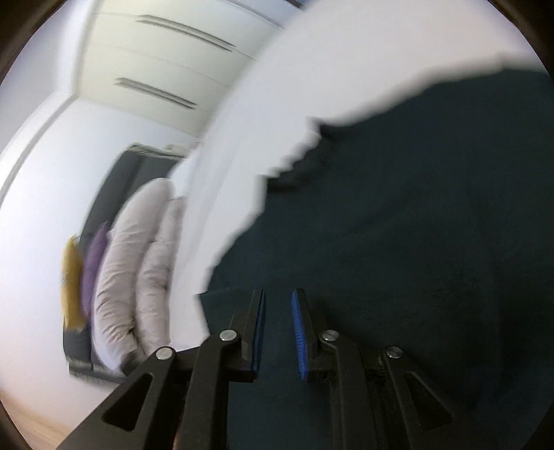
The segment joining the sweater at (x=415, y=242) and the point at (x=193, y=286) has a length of 50 centimetres.
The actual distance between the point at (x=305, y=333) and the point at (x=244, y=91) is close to 97 centimetres.
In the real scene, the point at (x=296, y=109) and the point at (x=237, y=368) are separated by 35 centimetres, point to point.
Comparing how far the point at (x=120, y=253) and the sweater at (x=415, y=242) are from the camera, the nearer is the sweater at (x=415, y=242).
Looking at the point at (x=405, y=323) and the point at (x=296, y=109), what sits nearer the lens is the point at (x=405, y=323).
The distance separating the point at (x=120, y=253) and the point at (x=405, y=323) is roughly 87 centimetres.
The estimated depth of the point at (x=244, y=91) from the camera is 76 centimetres.
